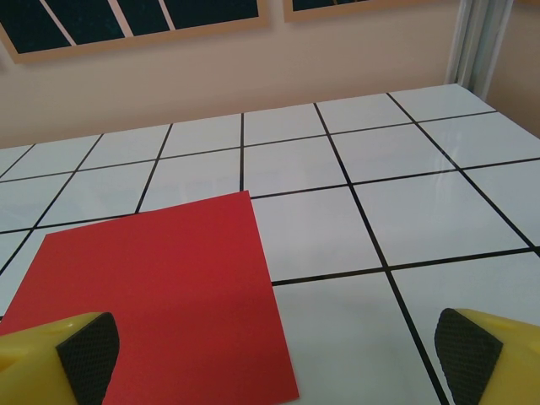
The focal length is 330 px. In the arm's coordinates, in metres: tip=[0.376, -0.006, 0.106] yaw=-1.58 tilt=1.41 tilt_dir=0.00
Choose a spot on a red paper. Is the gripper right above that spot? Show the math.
Red paper: pixel (179, 273)
Going straight down, the gripper lands: below the picture
Error right in the picture ≈ -0.081 m
Error up in the picture ≈ 0.116 m
Picture right, in the arm's axes = (cos(yaw), sin(yaw)) = (cos(-1.58), sin(-1.58)) = (-0.009, -1.000)
Picture up, in the arm's axes = (-sin(yaw), cos(yaw)) = (1.000, -0.009)
Move = error right × picture right + error up × picture up = -0.081 × (-0.009, -1.000) + 0.116 × (1.000, -0.009) = (0.117, 0.080) m
Goal = tip + move = (0.376, -0.006) + (0.117, 0.080) = (0.493, 0.074) m
Length of the move = √(0.117² + 0.080²) = 0.142 m
Lined up (within 0.02 m)? 0.142 ≥ 0.02, so no
